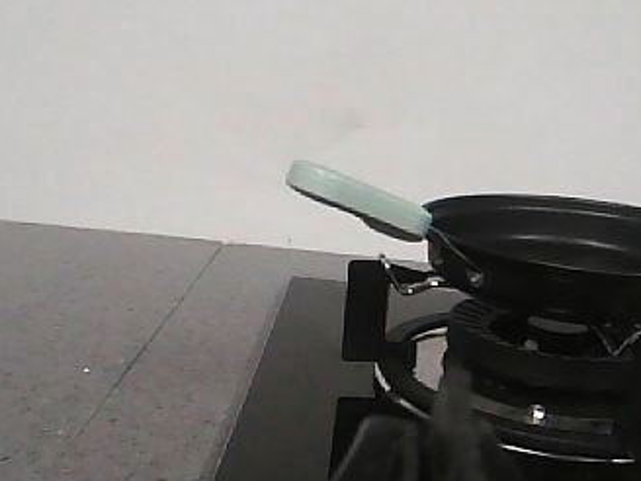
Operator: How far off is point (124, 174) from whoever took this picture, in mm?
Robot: The depth is 745 mm.
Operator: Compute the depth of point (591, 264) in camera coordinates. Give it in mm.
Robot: I'd say 490 mm.
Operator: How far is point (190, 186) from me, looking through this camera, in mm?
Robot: Somewhere near 744 mm.
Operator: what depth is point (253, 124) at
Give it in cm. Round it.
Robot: Around 73 cm.
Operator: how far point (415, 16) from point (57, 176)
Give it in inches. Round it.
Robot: Looks like 11 in.
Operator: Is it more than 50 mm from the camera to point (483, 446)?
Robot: yep
